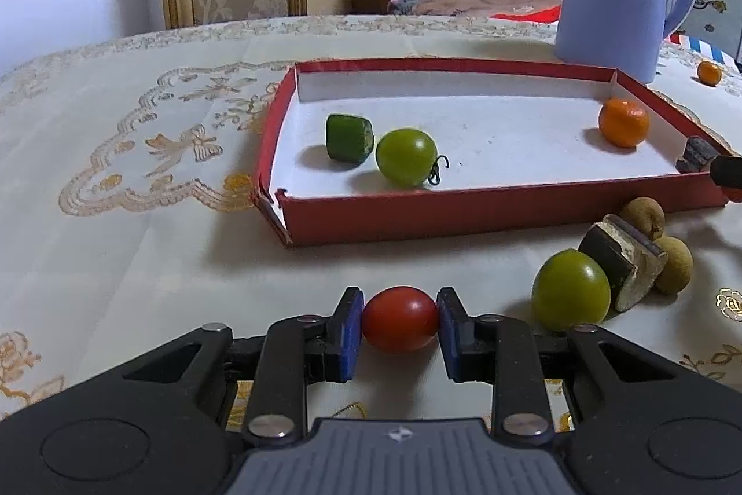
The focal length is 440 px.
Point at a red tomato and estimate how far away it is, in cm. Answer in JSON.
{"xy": [400, 319], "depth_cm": 13.3}
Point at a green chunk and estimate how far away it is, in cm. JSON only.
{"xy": [349, 138], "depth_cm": 26.0}
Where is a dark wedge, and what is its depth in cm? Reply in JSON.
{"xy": [623, 261], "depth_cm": 17.1}
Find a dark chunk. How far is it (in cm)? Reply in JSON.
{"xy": [695, 157], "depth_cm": 26.2}
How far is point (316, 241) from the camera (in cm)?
20.5
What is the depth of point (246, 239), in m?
0.210
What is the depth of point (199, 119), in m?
0.328
